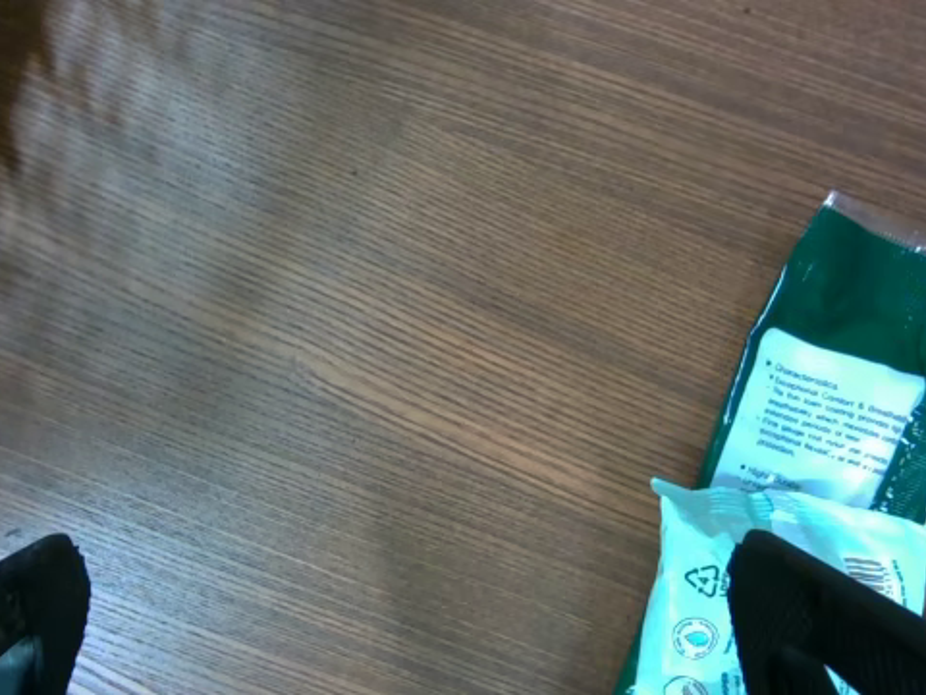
Query: From the camera's own point of view, is the green packet @ [871, 421] toward its left or right?
Result: right
Query: If one arm comes in from the left edge of the photo and another from the right, which arm is farther from the package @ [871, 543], left or right?
Result: left
Query: If the package switched sides relative to the gripper, would it end up on the camera's right?
Result: no
